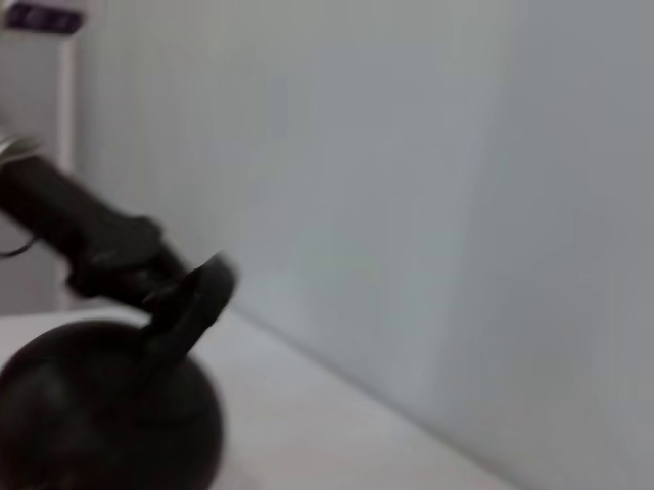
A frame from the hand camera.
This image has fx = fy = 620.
Prompt: which of point (336, 439) and point (352, 65) does the camera see from farther away
Response: point (352, 65)

Prompt: I'd like to know the distance between point (606, 354) and point (586, 15).
Response: 230 mm

Prompt: How much further away from here is point (376, 274) than point (482, 75)?
Response: 119 mm

